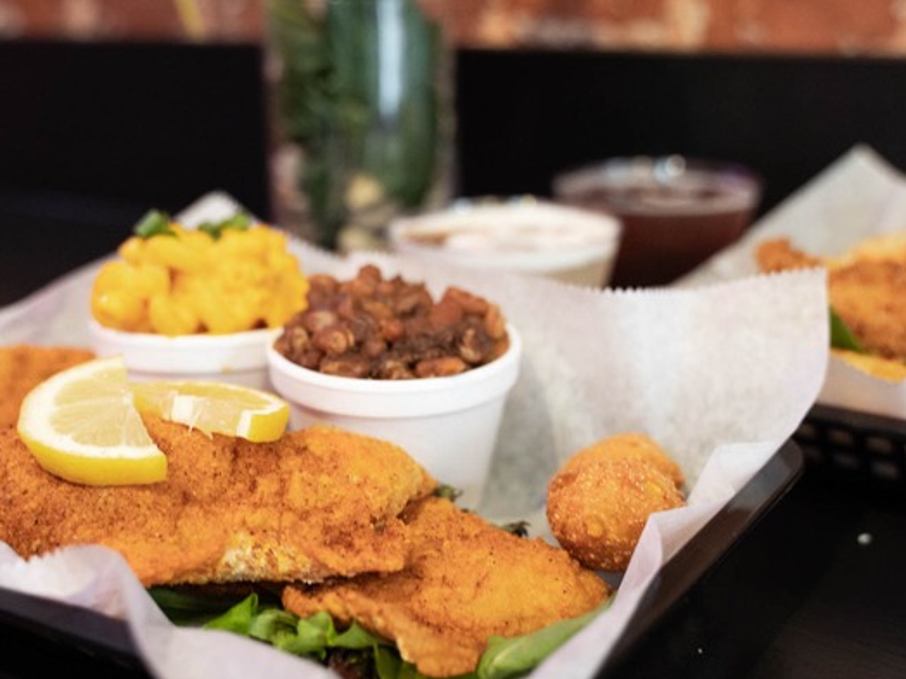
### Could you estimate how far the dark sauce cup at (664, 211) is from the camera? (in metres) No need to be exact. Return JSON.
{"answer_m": 0.72}

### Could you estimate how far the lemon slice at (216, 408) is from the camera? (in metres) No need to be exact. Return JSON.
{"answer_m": 0.49}

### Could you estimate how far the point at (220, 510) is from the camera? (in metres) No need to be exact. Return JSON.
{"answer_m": 0.46}

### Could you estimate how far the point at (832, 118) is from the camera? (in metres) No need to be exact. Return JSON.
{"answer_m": 0.81}

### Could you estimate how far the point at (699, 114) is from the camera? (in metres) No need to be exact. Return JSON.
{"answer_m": 0.85}

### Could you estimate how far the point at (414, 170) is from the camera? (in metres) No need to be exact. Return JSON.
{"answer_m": 0.79}

